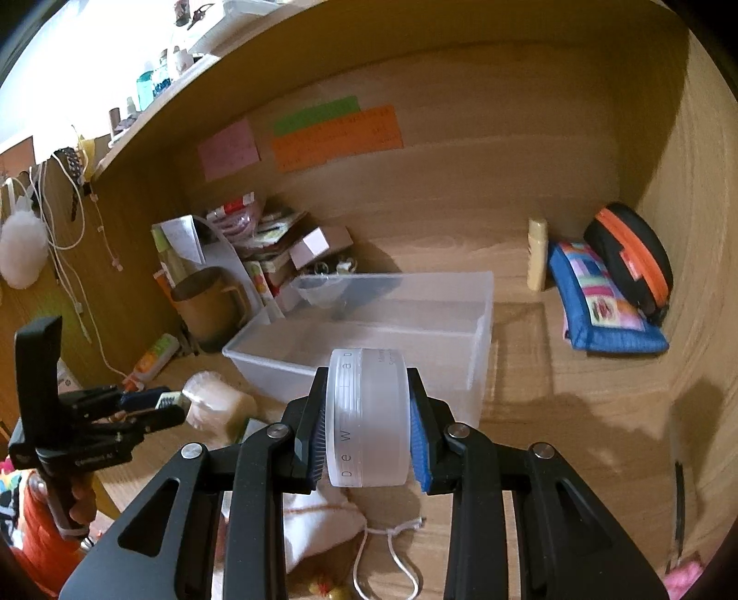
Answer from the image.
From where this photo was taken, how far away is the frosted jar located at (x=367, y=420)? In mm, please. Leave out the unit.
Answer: 89
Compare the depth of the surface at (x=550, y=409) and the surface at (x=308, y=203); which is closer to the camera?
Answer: surface at (x=550, y=409)
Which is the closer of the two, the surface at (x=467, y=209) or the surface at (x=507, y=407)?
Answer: surface at (x=507, y=407)
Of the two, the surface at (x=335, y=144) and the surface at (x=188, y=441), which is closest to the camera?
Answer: surface at (x=188, y=441)
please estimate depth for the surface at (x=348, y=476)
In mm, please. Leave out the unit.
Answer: 89
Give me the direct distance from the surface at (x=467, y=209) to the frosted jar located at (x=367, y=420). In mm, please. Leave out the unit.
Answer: 357
